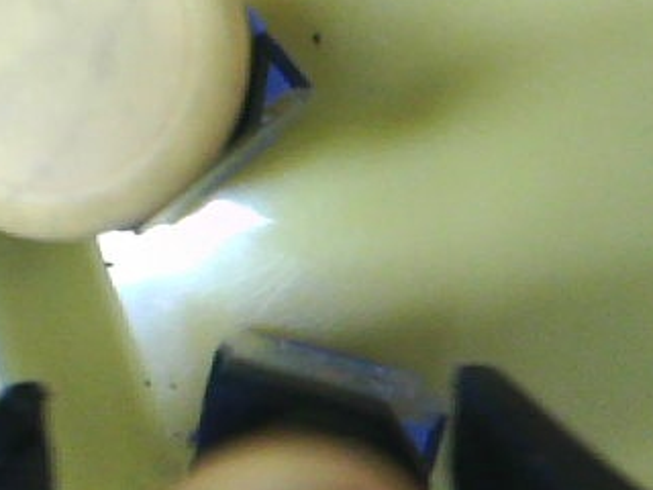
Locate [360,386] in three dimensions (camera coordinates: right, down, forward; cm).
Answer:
(0.5, 2.0, 14.5)

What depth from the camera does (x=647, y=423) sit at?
0.175 m

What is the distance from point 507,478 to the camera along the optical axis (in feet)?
0.321

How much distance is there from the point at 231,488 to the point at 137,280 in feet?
0.264

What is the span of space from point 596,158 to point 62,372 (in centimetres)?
9.6

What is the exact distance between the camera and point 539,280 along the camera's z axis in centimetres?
17.4

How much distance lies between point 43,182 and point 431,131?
0.293ft

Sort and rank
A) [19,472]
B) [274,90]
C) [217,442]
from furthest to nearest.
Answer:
[274,90] → [217,442] → [19,472]

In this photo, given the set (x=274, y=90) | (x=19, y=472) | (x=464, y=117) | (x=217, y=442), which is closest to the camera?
(x=19, y=472)

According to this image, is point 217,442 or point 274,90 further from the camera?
point 274,90

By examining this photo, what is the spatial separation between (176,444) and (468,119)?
0.247ft

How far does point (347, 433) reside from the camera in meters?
0.111

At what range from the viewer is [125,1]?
0.316 ft

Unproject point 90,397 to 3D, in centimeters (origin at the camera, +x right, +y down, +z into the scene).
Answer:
(-3.9, 2.5, 16.6)

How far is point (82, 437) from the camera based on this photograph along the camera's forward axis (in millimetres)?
161

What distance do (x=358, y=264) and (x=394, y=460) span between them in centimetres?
6.7

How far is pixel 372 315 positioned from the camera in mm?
175

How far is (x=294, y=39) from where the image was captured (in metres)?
0.172

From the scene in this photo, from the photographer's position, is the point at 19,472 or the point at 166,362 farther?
the point at 166,362

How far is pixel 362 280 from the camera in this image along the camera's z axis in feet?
0.574

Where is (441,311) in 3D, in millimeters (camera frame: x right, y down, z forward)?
(20, 11, 175)

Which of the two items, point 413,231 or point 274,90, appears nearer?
point 274,90

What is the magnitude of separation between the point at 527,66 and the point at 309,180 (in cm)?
4.2
